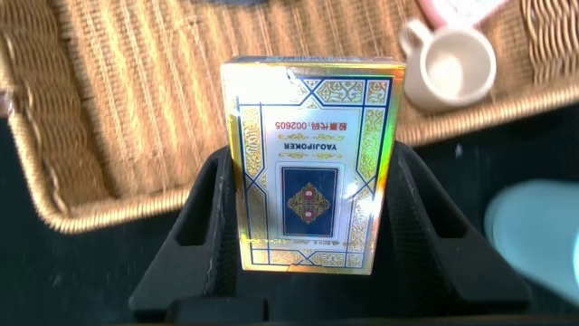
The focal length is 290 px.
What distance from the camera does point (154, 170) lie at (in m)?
0.255

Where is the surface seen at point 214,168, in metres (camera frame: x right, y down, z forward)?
(-0.025, 0.002, 0.105)

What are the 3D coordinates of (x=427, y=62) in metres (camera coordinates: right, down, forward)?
(0.106, -0.074, 0.215)

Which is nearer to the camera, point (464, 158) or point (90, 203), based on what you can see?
point (90, 203)

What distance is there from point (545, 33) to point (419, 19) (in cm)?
9.3

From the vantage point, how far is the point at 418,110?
0.790ft

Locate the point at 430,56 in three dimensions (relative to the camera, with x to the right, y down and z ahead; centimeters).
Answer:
(10.7, -7.7, 21.2)

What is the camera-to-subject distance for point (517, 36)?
0.241 m

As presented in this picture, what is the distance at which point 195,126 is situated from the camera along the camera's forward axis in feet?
0.829

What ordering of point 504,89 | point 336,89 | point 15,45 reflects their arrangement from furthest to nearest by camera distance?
point 504,89
point 15,45
point 336,89

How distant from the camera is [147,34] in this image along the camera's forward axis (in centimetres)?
25.1

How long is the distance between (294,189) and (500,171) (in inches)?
9.22

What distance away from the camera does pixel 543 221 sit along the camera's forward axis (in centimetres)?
18.6

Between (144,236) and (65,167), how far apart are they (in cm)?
8.8

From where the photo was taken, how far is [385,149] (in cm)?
10.2

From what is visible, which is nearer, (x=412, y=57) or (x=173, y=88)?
(x=412, y=57)

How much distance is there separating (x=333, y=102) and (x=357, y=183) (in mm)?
33

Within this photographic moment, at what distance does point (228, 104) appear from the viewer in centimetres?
9.8

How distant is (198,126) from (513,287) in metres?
0.234

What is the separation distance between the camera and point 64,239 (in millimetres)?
266

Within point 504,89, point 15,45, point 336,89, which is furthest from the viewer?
point 504,89

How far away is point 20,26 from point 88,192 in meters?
0.128

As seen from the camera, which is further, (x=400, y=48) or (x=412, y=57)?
(x=400, y=48)
